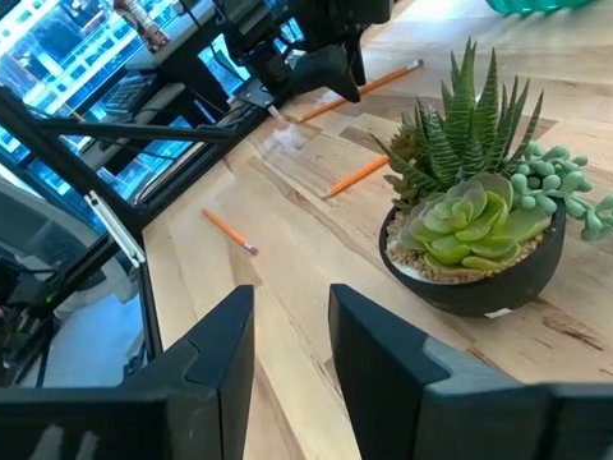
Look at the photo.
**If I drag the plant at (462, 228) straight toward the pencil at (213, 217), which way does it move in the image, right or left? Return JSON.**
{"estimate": "left"}

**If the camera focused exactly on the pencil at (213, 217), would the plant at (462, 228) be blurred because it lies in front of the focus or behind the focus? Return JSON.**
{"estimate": "in front of the focus"}

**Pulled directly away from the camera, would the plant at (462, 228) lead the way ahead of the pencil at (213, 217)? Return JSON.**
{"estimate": "no"}

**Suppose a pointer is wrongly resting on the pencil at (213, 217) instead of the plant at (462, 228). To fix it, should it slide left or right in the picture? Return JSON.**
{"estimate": "right"}

